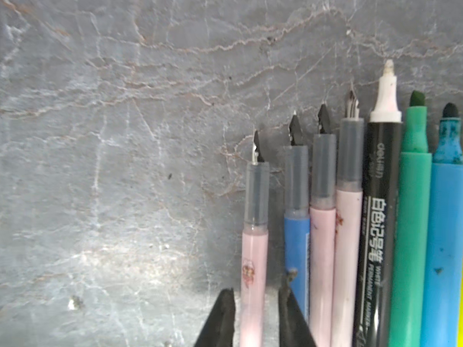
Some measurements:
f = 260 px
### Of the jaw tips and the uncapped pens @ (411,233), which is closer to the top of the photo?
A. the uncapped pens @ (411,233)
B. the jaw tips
A. the uncapped pens @ (411,233)

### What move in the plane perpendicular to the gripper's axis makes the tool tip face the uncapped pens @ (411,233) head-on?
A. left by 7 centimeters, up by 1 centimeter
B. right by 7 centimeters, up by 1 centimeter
B. right by 7 centimeters, up by 1 centimeter

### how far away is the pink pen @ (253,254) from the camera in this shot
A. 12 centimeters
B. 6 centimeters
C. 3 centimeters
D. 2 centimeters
A. 12 centimeters

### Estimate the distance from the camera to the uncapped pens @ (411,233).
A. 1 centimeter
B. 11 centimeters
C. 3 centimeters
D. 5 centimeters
B. 11 centimeters

